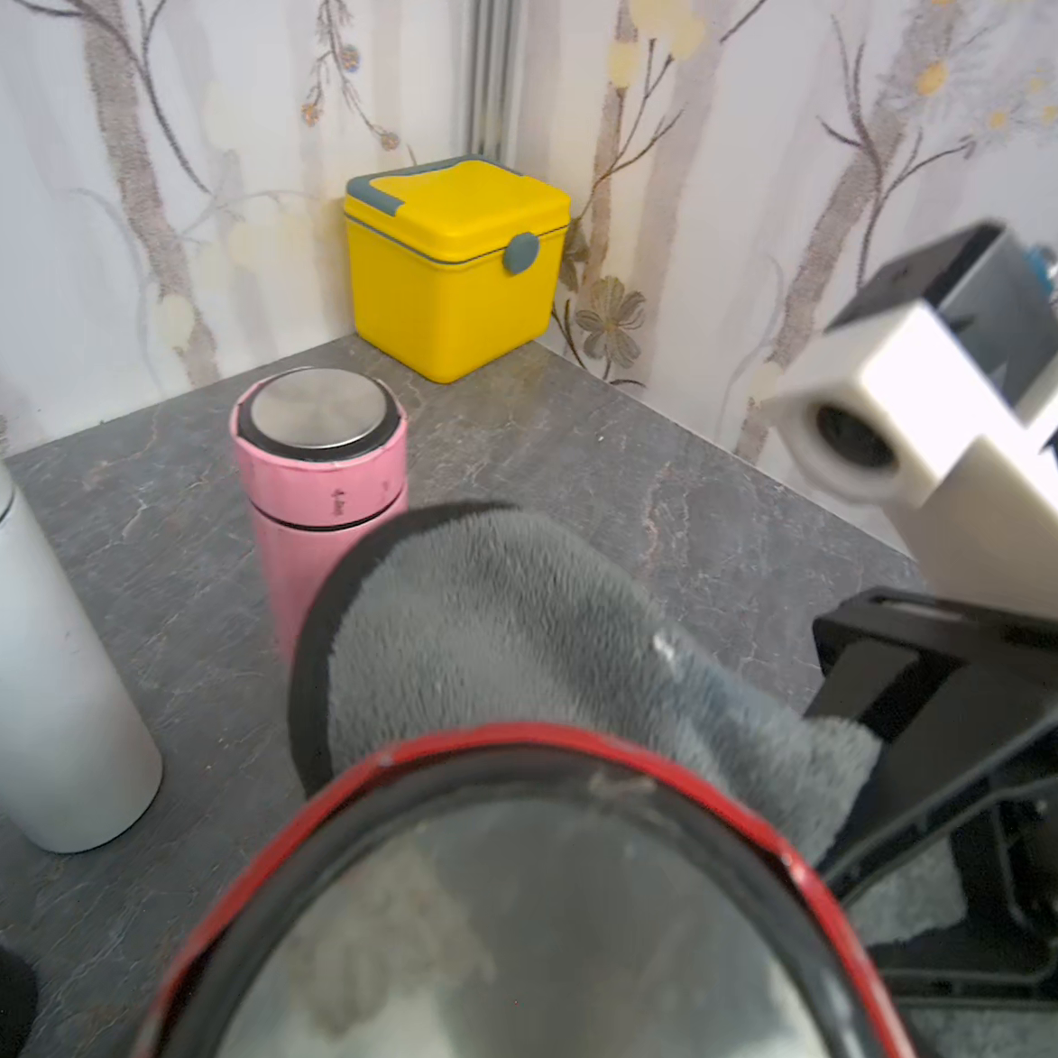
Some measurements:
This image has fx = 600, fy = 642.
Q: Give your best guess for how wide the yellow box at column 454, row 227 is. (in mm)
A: 233 millimeters
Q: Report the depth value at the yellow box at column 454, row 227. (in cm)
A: 56.1 centimeters
